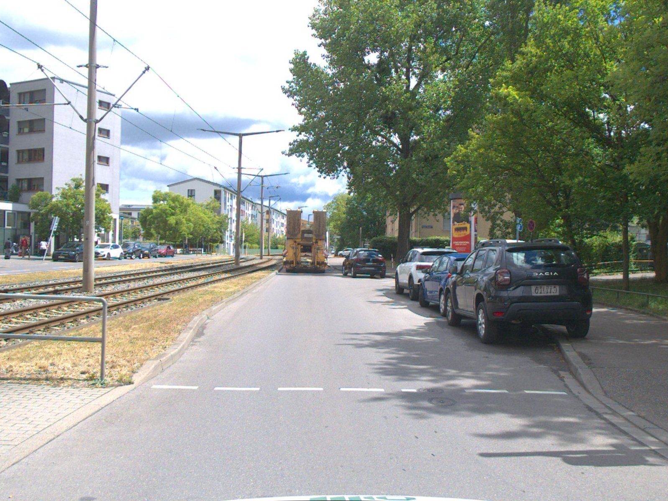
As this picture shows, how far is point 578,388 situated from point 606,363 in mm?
1140

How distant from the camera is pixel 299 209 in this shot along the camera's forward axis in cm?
3813

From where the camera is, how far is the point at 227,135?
2034 inches

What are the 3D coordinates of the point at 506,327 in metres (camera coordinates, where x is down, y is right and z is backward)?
(1.26, 2.96, -11.57)

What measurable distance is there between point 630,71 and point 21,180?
222 feet

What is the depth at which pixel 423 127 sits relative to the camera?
40740mm

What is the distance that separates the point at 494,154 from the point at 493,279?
16257 mm

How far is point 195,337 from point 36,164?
6245 cm

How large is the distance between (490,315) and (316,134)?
32387 millimetres

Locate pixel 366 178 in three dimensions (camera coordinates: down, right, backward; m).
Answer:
(-4.52, 2.12, -44.17)

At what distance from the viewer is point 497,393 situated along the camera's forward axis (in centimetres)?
739

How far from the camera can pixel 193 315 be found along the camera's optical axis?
14.4m

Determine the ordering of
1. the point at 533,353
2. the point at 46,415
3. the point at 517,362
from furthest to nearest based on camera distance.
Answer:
the point at 533,353 → the point at 517,362 → the point at 46,415

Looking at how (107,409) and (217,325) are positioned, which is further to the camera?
(217,325)

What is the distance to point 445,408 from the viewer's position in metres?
6.70

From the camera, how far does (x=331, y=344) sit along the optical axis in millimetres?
10853

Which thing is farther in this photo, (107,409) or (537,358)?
(537,358)

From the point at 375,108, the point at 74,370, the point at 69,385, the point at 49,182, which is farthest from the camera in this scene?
the point at 49,182

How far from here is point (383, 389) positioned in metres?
7.55

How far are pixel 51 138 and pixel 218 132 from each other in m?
23.8

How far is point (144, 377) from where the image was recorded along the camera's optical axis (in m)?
7.74

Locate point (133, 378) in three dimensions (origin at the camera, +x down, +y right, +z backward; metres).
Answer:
(1.37, -2.26, -7.58)

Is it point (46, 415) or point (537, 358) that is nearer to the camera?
point (46, 415)
